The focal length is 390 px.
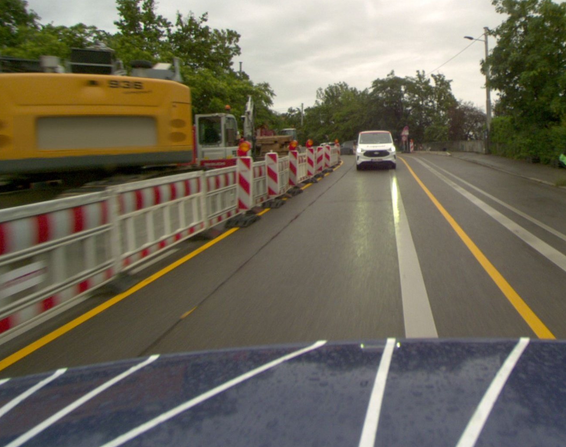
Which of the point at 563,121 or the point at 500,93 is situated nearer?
the point at 563,121

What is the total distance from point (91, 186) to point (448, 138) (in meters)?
37.9

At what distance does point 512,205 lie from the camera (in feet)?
27.8

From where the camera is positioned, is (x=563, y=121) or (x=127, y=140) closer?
(x=127, y=140)

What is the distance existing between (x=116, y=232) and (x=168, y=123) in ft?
10.3

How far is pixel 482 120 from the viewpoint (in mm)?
30613

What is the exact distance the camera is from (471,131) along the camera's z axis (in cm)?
3083

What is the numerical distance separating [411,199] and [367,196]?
4.66ft

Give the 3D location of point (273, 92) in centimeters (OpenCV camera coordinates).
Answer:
(-57, -904, 2755)

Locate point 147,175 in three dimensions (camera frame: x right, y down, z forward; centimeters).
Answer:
(-253, -101, 880)

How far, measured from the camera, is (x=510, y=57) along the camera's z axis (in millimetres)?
15438

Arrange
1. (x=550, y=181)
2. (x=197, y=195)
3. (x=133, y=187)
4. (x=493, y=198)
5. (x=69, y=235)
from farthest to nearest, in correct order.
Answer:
1. (x=550, y=181)
2. (x=493, y=198)
3. (x=133, y=187)
4. (x=197, y=195)
5. (x=69, y=235)

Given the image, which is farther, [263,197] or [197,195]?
[263,197]

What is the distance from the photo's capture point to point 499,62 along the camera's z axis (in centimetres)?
1583

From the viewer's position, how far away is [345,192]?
12.3m

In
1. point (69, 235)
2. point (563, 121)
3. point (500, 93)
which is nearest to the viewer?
point (69, 235)

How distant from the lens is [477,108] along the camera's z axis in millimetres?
34583

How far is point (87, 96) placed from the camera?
278 inches

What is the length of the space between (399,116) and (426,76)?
633 cm

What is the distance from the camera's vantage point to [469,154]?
27940 mm

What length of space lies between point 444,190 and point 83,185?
8.91m

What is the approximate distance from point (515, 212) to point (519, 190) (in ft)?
11.8

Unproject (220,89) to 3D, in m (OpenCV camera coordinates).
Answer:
(-3.59, -8.01, 24.42)
